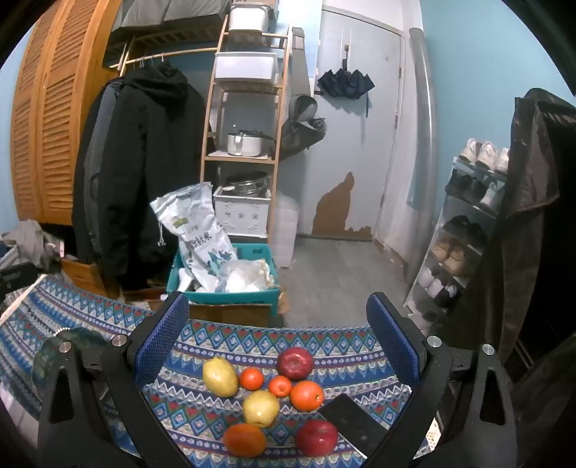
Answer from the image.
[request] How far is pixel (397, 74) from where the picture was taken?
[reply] 1277 mm.
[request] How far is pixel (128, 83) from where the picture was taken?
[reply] 499 mm.
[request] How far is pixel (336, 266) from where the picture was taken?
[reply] 1481 mm.
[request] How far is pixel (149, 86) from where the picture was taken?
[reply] 557 mm.
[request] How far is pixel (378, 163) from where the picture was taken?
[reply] 1611 mm.
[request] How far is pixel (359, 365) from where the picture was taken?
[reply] 410 mm.
